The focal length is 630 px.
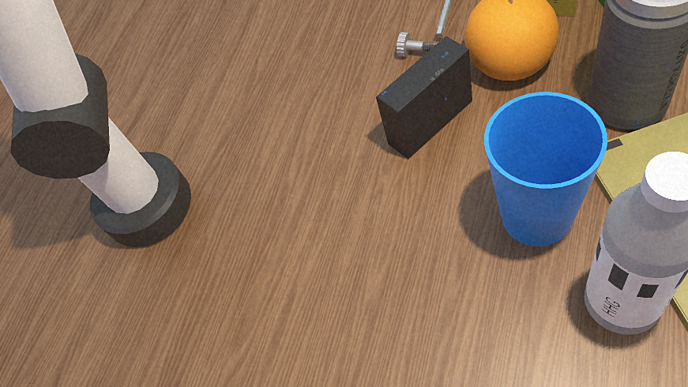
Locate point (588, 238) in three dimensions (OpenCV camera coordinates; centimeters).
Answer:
(19.6, 3.6, 50.7)

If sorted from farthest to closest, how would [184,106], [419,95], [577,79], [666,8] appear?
[184,106]
[577,79]
[419,95]
[666,8]

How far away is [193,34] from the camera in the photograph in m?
0.73

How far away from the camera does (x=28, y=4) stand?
1.277 feet

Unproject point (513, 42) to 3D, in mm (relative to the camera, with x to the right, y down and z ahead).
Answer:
(146, -130, 545)

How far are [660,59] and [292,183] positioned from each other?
323mm

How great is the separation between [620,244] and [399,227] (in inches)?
8.32

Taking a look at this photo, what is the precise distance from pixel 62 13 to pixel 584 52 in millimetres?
629

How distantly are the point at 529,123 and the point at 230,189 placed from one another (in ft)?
0.94

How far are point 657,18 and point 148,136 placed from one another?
48.4 cm

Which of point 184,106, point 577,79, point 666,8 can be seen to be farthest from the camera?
point 184,106

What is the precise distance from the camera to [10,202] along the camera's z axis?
65.9 centimetres

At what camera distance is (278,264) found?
55.5 cm

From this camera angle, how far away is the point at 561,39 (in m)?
0.62

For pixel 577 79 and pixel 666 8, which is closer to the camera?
pixel 666 8

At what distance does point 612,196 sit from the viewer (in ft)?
1.68

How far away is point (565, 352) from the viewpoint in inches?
18.34

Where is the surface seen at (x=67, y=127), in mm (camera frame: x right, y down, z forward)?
(-199, -48, 456)

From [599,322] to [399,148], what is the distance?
0.734 feet

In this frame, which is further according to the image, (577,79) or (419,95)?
(577,79)

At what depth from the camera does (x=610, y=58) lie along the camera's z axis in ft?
1.61

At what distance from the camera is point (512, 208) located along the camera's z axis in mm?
465

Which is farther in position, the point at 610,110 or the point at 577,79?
the point at 577,79
